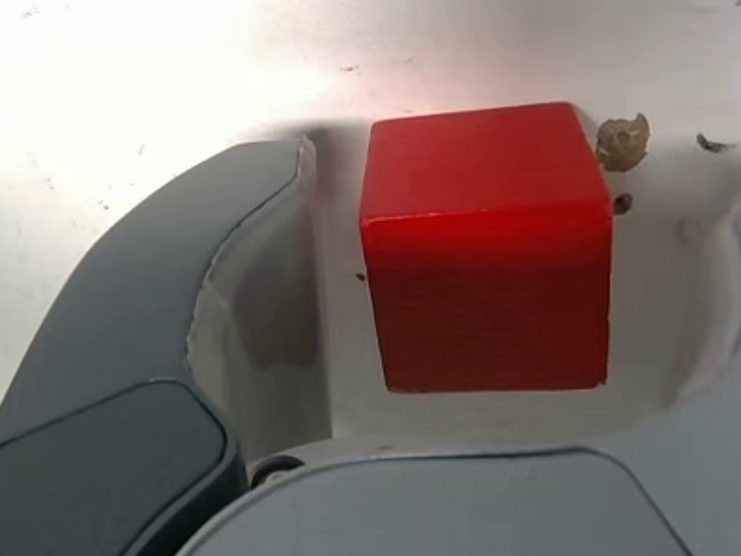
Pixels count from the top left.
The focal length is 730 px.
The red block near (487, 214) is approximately 40mm in width.
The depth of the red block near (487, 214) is 118mm.
